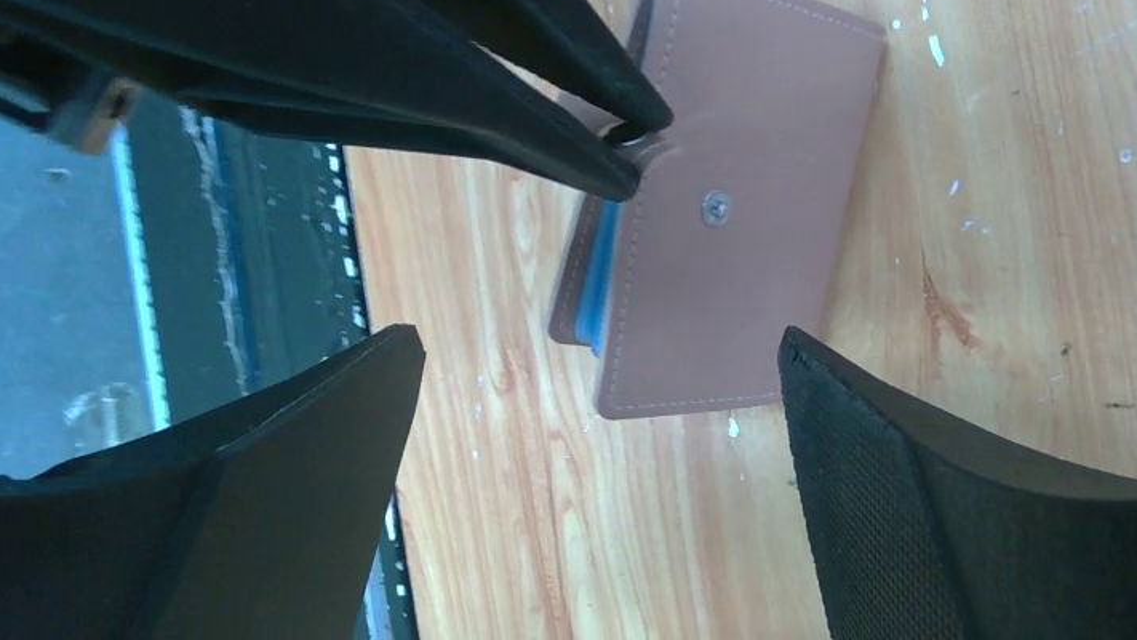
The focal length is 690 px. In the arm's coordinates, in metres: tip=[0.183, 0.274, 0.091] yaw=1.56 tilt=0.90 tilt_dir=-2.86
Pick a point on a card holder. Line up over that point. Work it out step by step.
Card holder: at (698, 264)
Where the gripper would land: (602, 338)
Error right in the picture ≈ 0.018 m
Error up in the picture ≈ 0.017 m
Picture right, in the arm's axes = (cos(yaw), sin(yaw)) = (cos(1.56), sin(1.56)) = (0.011, 1.000)
Picture up, in the arm's axes = (-sin(yaw), cos(yaw)) = (-1.000, 0.011)
Move = error right · picture right + error up · picture up = 0.018 · (0.011, 1.000) + 0.017 · (-1.000, 0.011) = (-0.017, 0.018) m
Target = tip + move = (0.183, 0.274) + (-0.017, 0.018) = (0.166, 0.292) m
Length of the move = √((-0.017)² + 0.018²) = 0.025 m
Lined up before the move (within 0.02 m)? 0.025 ≥ 0.02, so no
